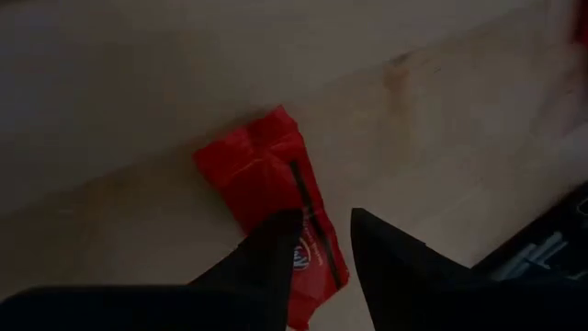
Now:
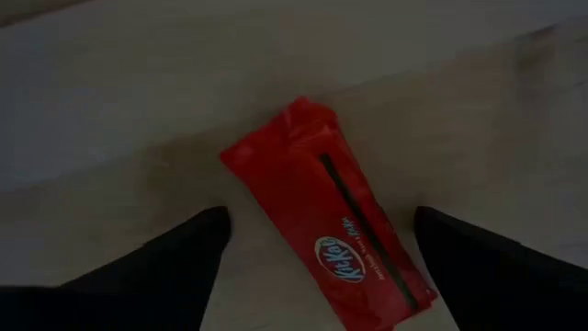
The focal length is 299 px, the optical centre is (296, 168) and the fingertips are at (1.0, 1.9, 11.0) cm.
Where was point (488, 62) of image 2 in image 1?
[369, 81]
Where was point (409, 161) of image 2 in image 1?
[323, 165]
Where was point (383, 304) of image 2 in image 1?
[318, 286]
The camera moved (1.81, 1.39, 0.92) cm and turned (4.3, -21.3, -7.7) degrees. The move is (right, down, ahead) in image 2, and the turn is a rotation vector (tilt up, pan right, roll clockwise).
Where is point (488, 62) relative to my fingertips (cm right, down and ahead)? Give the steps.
Same point in image 1: (369, 81)
Lens distortion: small
Corrected for the turn = (369, 81) rotated by (-4.3, 21.3, 7.7) degrees = (515, 111)
Shift in y = 111 − 62 = 49 px
Pixels from centre = 111 − 168 = -57 px
Depth = (focal length × move down − pixels from centre × move ahead) / shift = (299 × 1.39 − (-57) × 0.92) / 49 = (415.61 − (-52.44)) / 49 = 468.05 / 49 = 9.6 cm
Right of the camera = (x − centre x) × depth / focal length = (488 − 296) × 9.6 / 299 = 6.2 cm
Down from the camera = (y − centre y) × depth / focal length = (62 − 168) × 9.6 / 299 = -3.4 cm
Offset = (right, down, depth) − fingertips = (6.2, -3.4, 9.6) − (1.0, 1.9, 11.0) = (5.2, -5.3, -1.4) cm
If I closed now, would that point be between the fingertips? no
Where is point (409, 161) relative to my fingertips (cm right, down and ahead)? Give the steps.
Same point in image 1: (323, 165)
Lens distortion: small
Corrected for the turn = (323, 165) rotated by (-4.3, 21.3, 7.7) degrees = (443, 201)
Shift in y = 201 − 161 = 40 px
Pixels from centre = 201 − 168 = 33 px
Depth = (focal length × move down − pixels from centre × move ahead) / shift = (299 × 1.39 − 33 × 0.92) / 40 = (415.61 − 30.36) / 40 = 385.25 / 40 = 9.6 cm
Right of the camera = (x − centre x) × depth / focal length = (409 − 296) × 9.6 / 299 = 3.6 cm
Down from the camera = (y − centre y) × depth / focal length = (161 − 168) × 9.6 / 299 = -0.2 cm
Offset = (right, down, depth) − fingertips = (3.6, -0.2, 9.6) − (1.0, 1.9, 11.0) = (2.6, -2.1, -1.4) cm
If I closed now, would that point be between the fingertips? no
